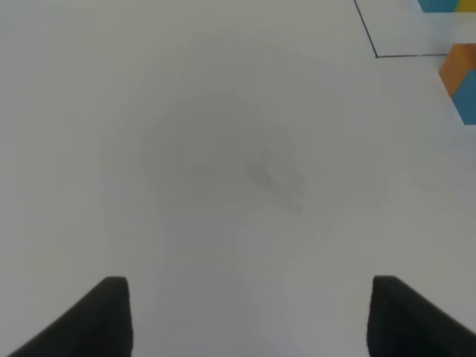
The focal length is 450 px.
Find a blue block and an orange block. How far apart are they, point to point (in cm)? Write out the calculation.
Blue block: pixel (465, 96), depth ≈ 47.9 cm
Orange block: pixel (460, 62), depth ≈ 48.6 cm
Offset in the image plane ≈ 3.7 cm
Depth offset = 48.6 - 47.9 = 0.7 cm
Straight-line distance = √(offset in the image plane² + depth offset²) = √(3.7² + 0.7²) = 3.8 cm
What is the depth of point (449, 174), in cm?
43.2
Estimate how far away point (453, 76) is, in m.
0.498
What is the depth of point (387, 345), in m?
0.108
